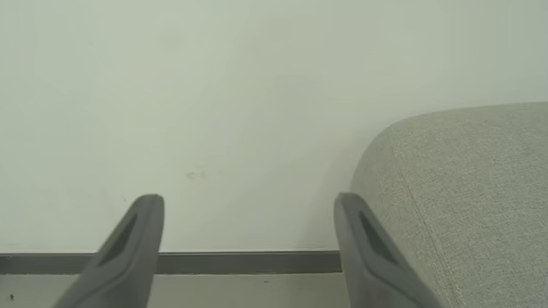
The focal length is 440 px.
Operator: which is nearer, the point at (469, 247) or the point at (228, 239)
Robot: The point at (469, 247).
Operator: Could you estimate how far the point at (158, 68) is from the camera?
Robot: 24.0 inches.
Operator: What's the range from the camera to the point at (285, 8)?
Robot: 22.2 inches.
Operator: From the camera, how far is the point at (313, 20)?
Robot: 22.4 inches.
